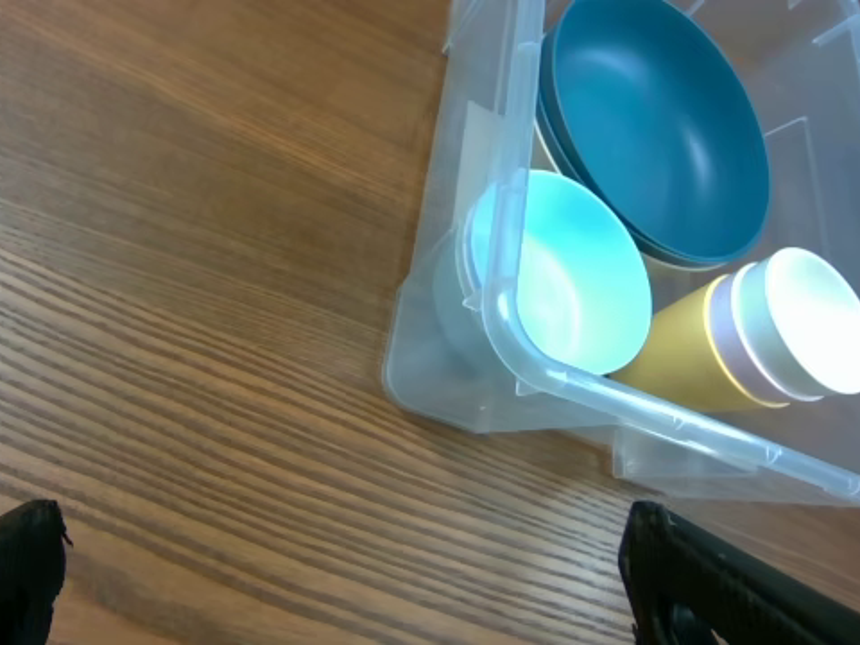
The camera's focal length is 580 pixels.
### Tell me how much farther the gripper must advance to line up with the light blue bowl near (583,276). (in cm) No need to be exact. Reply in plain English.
The gripper's remaining advance to be level with the light blue bowl near (583,276) is 26 cm.

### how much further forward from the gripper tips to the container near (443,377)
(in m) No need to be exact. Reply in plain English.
The remaining forward travel before the fingers are even with the container near (443,377) is 0.16 m.

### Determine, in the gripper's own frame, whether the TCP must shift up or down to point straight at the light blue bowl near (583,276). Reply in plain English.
In the tool frame, the vertical direction toward the light blue bowl near (583,276) is down.

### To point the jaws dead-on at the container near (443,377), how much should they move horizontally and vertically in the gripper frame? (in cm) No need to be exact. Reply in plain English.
The in-plane displacement from the gripper axis to the container near (443,377) amounts to 5 cm to the right and 7 cm down.

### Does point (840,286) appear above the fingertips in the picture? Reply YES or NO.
YES.

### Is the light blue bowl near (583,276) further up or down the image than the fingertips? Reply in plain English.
The light blue bowl near (583,276) is further up in the image.

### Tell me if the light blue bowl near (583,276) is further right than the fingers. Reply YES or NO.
YES

